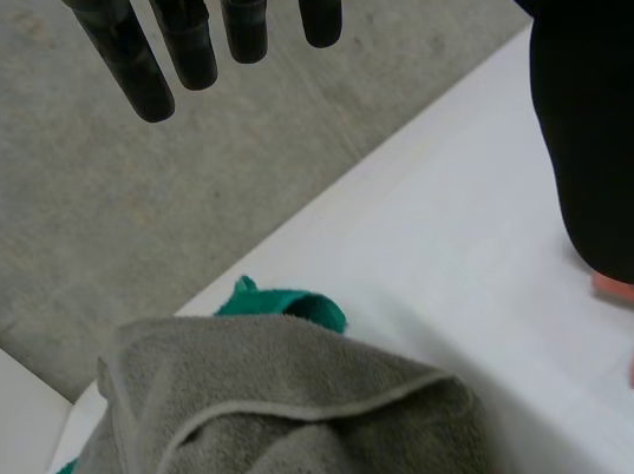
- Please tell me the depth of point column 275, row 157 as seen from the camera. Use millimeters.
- About 698 mm
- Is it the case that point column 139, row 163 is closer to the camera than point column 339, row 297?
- No
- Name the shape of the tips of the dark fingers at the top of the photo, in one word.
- Rounded
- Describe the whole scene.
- A crumpled grey towel with a pale edge lies on a white surface, with some green fabric poking out from behind it. Dark gripper fingers reach in from the top, and a larger black part hangs down at the right near a bit of something salmon-pink. Beyond the white surface is a mottled grey floor.
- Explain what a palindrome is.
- A palindrome is a word or phrase that reads the same forwards and backwards, such as "level".
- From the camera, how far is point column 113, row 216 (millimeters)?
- About 657 mm
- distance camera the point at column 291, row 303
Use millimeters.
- About 370 mm
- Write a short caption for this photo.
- Cloths on a white surface
